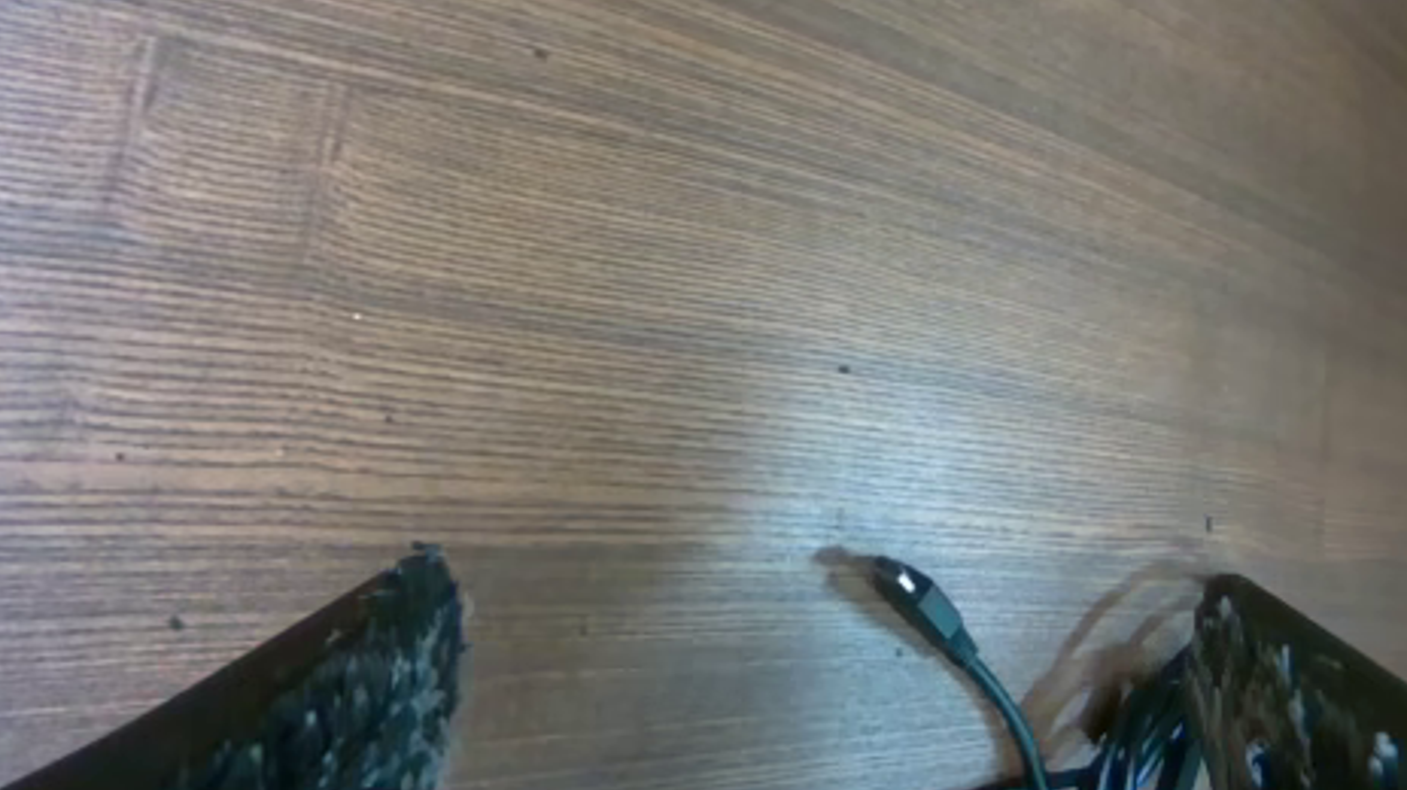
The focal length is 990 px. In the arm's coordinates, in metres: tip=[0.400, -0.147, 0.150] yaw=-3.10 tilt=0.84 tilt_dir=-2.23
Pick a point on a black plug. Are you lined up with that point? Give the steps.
Black plug: pixel (904, 584)
Spot straight below the gripper: (420, 493)
Gap right in the image ≈ 0.146 m
Gap up in the image ≈ -0.033 m
Image right, in the arm's axes = (cos(yaw), sin(yaw)) = (cos(-3.10), sin(-3.10)) = (-0.999, -0.042)
Image up, in the arm's axes = (-sin(yaw), cos(yaw)) = (0.042, -0.999)
Move = gap right × image right + gap up × image up = 0.146 × (-0.999, -0.042) + (-0.033) × (0.042, -0.999) = (-0.147, 0.027) m
New position = tip + move = (0.400, -0.147) + (-0.147, 0.027) = (0.253, -0.120) m
Length of the move = √((-0.147)² + 0.027²) = 0.149 m
Lined up (within 0.02 m)? 0.149 ≥ 0.02, so no
